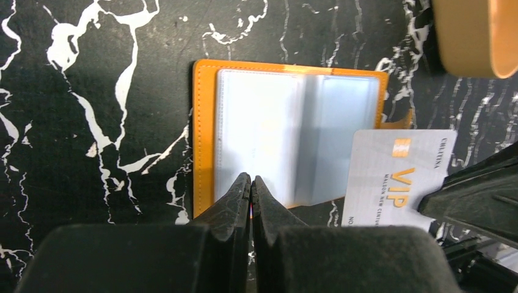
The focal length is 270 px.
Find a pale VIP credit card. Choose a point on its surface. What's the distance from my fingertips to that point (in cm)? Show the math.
Where the fingertips would meet: pixel (249, 180), depth ≈ 14.9 cm
Pale VIP credit card: pixel (400, 157), depth ≈ 14.4 cm
Forward = object depth − fingertip depth = 14.4 − 14.9 = -0.5 cm
Right of the fingertips ≈ 8.3 cm
Down from the fingertips ≈ -1.3 cm
Total distance = √(forward² + right² + down²) = √((-0.5)² + 8.3² + (-1.3)²) = 8.4 cm
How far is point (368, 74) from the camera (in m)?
0.205
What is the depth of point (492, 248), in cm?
44.1
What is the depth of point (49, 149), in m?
0.124
